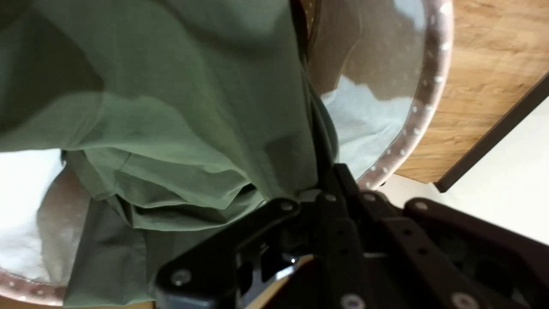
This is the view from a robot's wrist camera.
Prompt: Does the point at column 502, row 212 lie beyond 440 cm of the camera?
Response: nope

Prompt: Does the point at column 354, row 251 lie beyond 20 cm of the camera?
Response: nope

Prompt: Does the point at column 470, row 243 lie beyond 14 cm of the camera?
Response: nope

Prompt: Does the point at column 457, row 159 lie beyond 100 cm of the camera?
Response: yep

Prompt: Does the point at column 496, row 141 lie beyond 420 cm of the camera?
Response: nope

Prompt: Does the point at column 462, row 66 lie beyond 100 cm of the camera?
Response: yep

